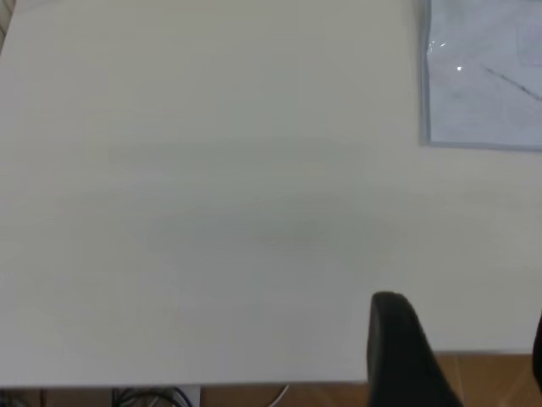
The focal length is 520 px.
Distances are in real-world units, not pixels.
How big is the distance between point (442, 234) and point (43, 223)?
0.39m

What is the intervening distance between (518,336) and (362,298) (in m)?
0.14

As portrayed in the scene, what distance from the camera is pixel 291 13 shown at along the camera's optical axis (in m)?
0.63

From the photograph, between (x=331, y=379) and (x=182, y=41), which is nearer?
(x=331, y=379)

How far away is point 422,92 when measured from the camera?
1.910 ft

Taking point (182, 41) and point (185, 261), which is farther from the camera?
point (182, 41)

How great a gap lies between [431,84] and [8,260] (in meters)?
0.47

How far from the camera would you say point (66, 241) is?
1.649 ft

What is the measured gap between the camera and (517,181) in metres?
0.54

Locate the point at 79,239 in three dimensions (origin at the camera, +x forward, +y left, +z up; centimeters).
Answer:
(50.4, 19.0, -2.9)

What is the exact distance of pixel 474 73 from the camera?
1.941 ft

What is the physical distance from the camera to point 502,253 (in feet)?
1.65

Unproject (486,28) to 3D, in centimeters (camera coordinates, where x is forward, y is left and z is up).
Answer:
(61.7, -24.7, 21.4)

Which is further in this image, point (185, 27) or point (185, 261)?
point (185, 27)

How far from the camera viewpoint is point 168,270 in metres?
0.49

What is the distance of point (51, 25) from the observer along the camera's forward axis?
0.62m

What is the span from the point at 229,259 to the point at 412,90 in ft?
0.93

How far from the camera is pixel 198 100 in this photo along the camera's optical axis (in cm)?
57.6

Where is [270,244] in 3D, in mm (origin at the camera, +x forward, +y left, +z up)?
(505, 6, -34)

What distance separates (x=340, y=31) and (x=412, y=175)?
8.00 inches

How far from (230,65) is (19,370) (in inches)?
14.83
